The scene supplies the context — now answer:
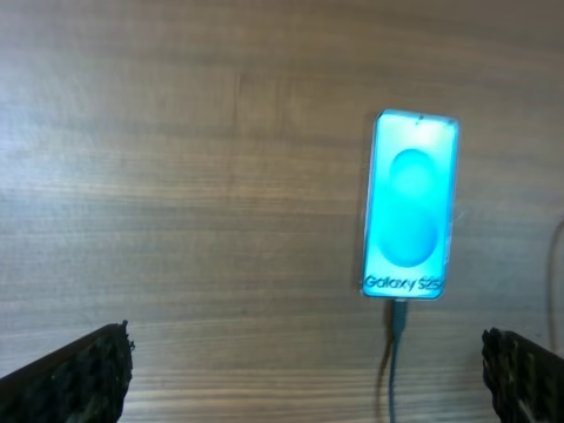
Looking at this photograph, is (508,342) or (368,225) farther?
(368,225)

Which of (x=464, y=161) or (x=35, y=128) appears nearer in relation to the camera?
(x=35, y=128)

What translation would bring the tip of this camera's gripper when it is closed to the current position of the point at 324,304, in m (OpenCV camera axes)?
(0.027, 0.039, 0.202)

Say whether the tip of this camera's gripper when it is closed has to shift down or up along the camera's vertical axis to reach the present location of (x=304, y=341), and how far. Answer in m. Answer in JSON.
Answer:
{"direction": "down", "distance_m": 0.067}

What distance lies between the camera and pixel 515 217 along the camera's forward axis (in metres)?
0.317

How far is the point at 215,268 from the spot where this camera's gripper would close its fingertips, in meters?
0.200

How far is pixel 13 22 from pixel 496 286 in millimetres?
415

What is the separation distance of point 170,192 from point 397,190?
0.172 m

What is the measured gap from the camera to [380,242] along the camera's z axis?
29.5 centimetres

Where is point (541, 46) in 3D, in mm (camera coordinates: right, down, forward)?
(231, -147, 317)

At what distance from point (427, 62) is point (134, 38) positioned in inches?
8.86

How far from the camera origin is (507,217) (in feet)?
1.035

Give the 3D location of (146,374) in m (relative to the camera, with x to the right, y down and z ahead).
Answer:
(-0.097, 0.117, 0.282)

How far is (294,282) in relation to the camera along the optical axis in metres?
0.294

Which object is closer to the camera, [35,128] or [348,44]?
[35,128]

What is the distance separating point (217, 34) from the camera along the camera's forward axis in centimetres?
28.4

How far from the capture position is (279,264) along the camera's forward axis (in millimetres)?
292

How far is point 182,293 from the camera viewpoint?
284 millimetres

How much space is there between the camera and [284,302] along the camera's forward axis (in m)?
0.293

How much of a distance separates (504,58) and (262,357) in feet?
1.057

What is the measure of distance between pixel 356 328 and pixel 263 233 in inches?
4.22

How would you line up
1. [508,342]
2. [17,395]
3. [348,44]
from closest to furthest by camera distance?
1. [17,395]
2. [508,342]
3. [348,44]

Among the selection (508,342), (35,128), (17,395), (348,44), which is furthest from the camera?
(348,44)

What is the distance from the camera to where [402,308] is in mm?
303

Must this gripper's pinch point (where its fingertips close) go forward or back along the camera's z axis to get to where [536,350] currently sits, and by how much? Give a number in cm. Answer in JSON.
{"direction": "back", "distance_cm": 2.0}

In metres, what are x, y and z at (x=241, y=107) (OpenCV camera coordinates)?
(-0.029, -0.077, 0.287)
